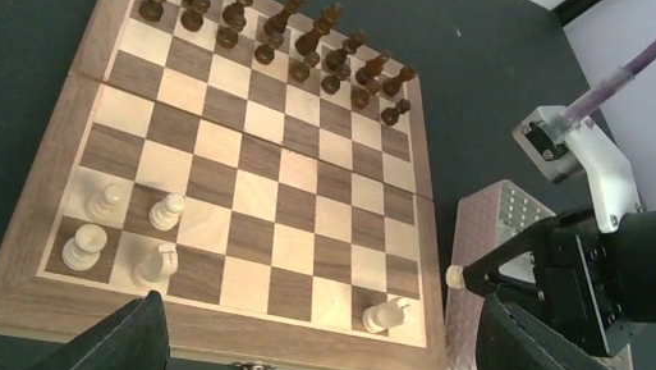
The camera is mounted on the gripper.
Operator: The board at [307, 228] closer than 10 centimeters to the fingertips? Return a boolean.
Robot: false
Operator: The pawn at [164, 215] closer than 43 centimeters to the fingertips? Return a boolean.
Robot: true
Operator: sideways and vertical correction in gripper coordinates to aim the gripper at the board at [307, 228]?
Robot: 1.3 centimeters left, 12.1 centimeters down
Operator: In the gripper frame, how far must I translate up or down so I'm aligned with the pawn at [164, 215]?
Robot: 7.9 centimeters down
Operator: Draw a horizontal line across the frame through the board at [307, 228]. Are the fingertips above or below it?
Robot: below
